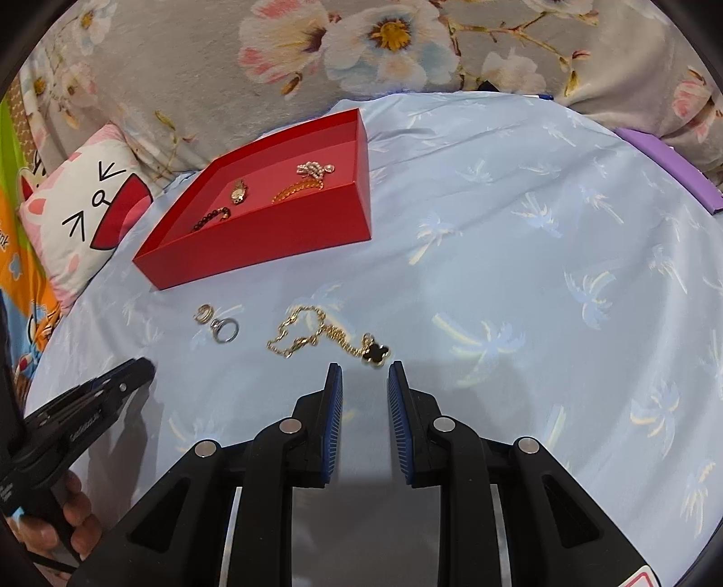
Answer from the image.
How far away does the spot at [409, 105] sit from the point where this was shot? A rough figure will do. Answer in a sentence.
It's about 34 centimeters away.

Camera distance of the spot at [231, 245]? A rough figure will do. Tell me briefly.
Approximately 21 centimeters.

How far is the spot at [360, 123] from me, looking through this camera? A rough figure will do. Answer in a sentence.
It's roughly 27 centimeters from the lens.

